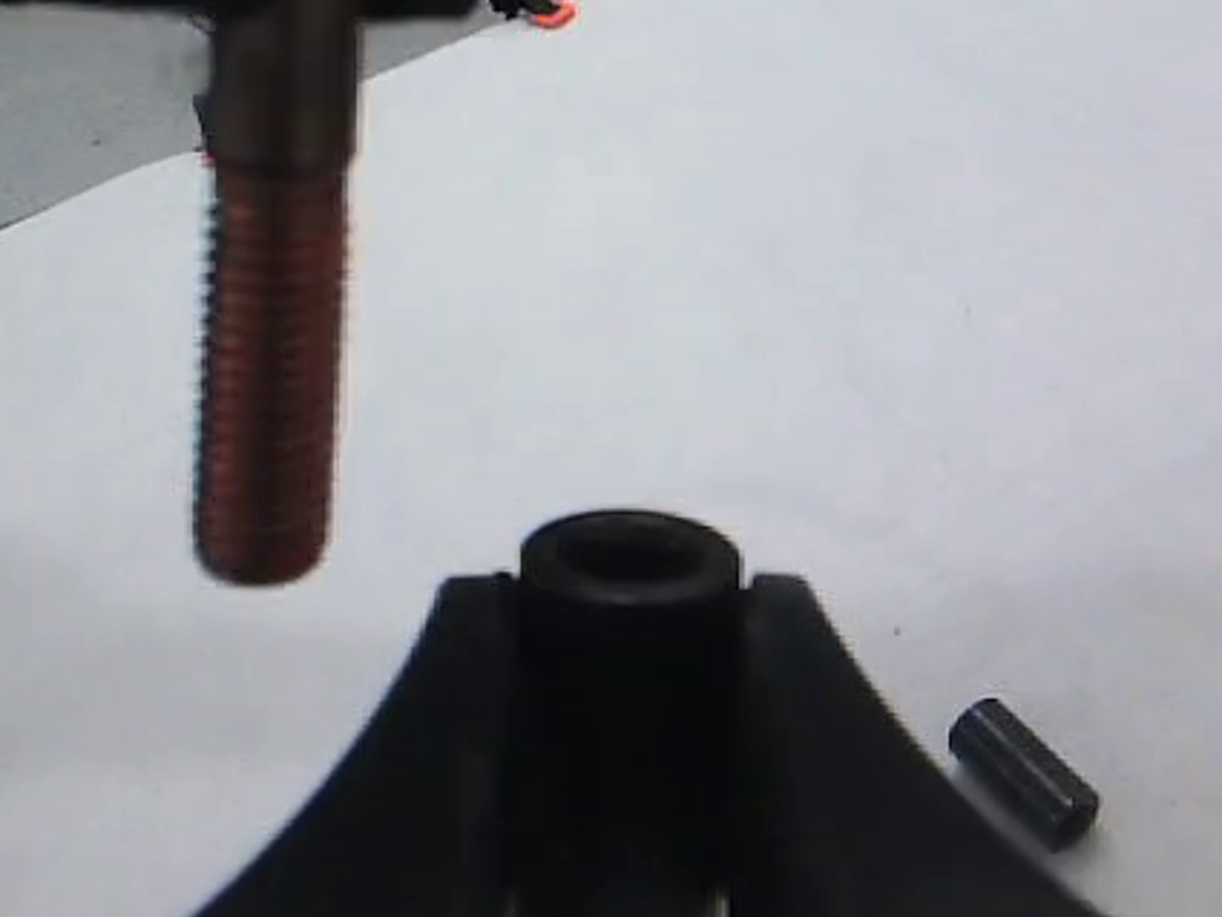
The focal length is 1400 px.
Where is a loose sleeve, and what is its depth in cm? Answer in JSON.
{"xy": [1025, 768], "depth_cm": 33.5}
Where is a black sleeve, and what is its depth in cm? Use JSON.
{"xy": [622, 743], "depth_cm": 10.4}
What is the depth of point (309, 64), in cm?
8.8
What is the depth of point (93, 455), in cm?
52.5
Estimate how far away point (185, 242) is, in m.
0.61
